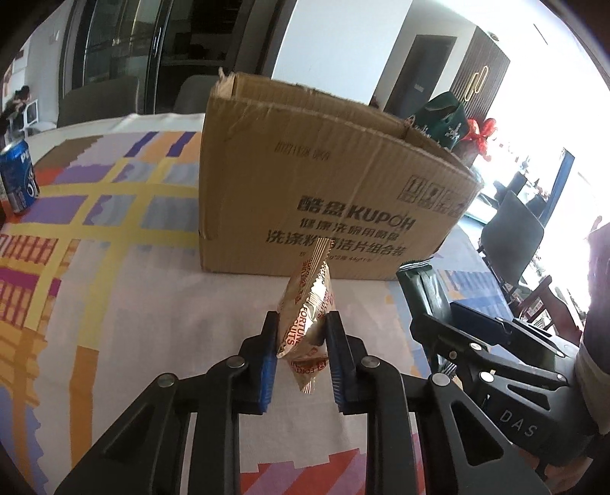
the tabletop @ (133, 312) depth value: 6.0 in
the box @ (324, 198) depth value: 6.0 in
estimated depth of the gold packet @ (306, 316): 4.0 in
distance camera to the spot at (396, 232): 7.5 in
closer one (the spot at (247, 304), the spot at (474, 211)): the spot at (247, 304)
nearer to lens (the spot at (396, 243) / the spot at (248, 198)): the spot at (248, 198)
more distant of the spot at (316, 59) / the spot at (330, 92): the spot at (330, 92)
